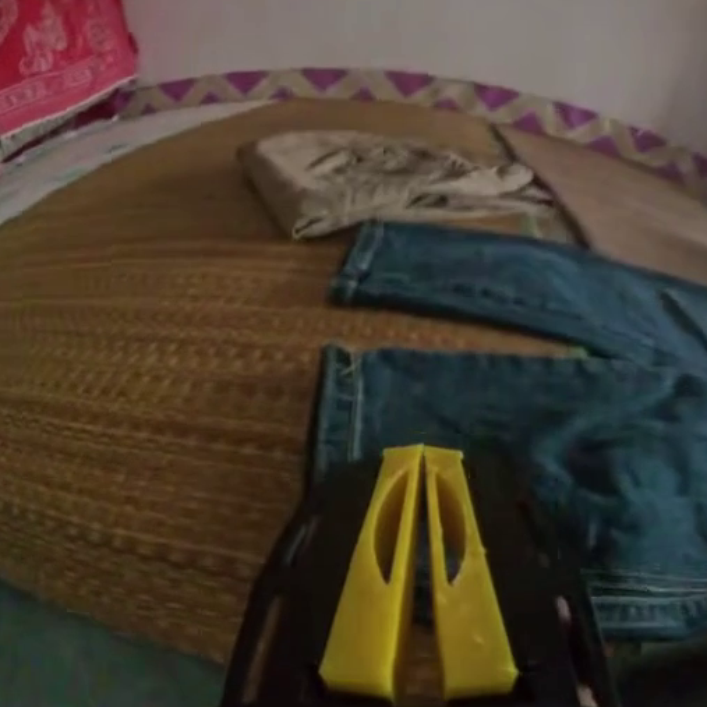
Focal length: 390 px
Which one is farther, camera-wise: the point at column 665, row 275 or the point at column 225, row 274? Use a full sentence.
Of the pair the point at column 665, row 275 and the point at column 225, row 274, the one farther out is the point at column 665, row 275.

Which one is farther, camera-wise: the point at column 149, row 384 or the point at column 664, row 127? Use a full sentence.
Of the pair the point at column 149, row 384 and the point at column 664, row 127, the one farther out is the point at column 664, row 127.

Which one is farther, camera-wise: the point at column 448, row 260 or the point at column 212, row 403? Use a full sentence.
Of the pair the point at column 448, row 260 and the point at column 212, row 403, the one farther out is the point at column 448, row 260.

